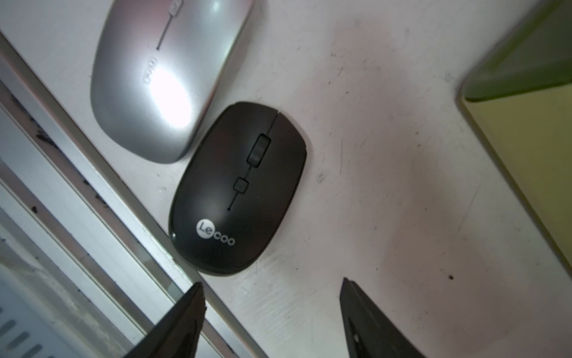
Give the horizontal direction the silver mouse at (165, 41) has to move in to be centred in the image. right
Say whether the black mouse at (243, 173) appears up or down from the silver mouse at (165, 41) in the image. down
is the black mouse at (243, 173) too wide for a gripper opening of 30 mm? Yes.
